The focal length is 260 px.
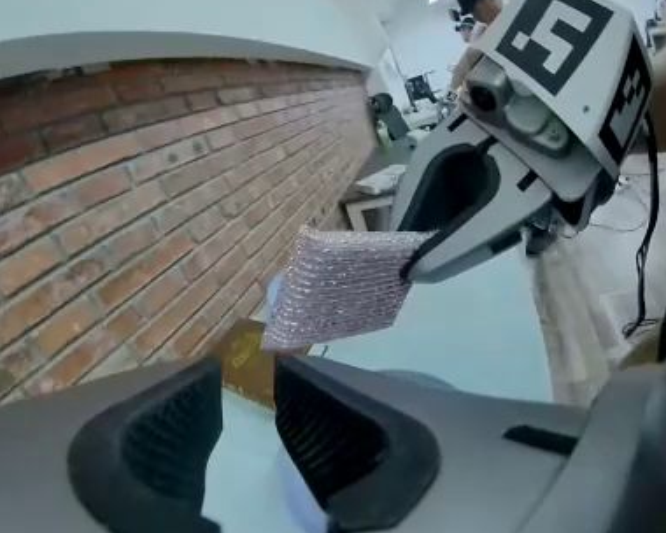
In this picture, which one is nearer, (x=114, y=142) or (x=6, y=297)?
(x=6, y=297)

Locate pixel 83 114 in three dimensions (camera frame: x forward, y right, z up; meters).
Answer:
(0.282, -0.428, 0.268)

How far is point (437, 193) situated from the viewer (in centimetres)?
19.2

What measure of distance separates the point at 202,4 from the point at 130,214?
511 millimetres

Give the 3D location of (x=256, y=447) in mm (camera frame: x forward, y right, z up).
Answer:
(366, -99, -283)

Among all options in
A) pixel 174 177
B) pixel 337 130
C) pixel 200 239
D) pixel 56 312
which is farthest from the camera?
pixel 337 130

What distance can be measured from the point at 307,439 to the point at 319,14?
1664 mm

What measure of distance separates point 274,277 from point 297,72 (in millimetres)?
1022

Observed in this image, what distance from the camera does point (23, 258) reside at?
0.700 ft

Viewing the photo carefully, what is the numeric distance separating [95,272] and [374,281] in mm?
430

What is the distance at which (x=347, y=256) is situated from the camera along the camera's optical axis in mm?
141

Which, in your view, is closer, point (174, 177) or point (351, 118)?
point (174, 177)

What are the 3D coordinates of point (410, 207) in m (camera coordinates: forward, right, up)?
(0.184, 0.054, 0.039)

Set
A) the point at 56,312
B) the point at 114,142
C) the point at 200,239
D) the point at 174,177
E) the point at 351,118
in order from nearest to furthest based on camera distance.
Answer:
the point at 56,312 → the point at 114,142 → the point at 174,177 → the point at 200,239 → the point at 351,118

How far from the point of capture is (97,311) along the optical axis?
1.046 feet

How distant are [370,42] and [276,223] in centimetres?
238.7

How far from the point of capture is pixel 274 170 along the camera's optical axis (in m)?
0.819

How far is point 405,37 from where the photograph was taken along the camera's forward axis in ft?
9.870

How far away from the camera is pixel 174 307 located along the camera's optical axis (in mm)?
460

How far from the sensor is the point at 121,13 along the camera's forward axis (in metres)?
0.217

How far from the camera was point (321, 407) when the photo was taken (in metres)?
0.081

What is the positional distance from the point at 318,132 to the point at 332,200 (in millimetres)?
345

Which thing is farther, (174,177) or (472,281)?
(472,281)
